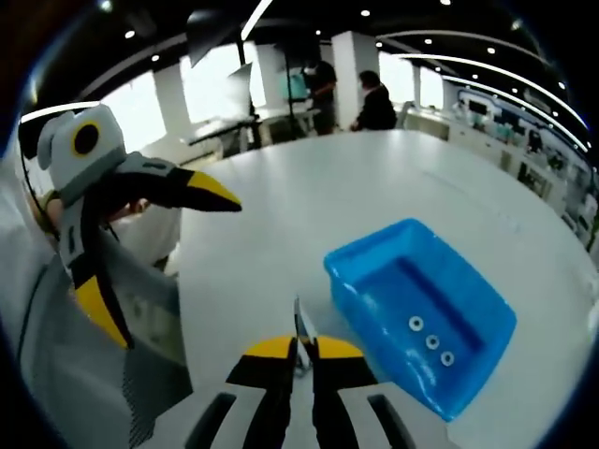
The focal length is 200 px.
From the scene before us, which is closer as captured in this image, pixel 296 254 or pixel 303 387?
pixel 303 387

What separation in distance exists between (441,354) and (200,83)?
14.393 feet

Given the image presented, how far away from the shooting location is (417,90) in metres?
3.147

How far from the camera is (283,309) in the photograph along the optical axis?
0.192m

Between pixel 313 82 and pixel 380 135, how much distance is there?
1501 millimetres

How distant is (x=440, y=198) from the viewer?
0.323 meters

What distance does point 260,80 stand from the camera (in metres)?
2.918

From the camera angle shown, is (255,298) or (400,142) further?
(400,142)

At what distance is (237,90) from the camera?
2.007 feet

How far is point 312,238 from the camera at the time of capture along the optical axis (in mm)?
268

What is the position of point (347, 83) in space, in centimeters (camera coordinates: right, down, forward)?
(83.7, -283.3, 273.1)

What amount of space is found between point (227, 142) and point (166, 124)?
2.320 metres

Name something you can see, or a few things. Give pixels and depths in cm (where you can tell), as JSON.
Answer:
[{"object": "tweezers", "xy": [298, 325]}, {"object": "blue container", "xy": [374, 245], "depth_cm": 18.7}]

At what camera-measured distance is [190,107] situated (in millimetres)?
2748

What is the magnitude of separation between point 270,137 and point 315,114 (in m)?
0.793

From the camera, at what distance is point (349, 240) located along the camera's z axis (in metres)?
0.258

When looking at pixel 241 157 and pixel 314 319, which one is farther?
pixel 241 157

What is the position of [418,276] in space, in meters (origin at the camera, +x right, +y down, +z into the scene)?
(0.133, 0.043, 0.195)
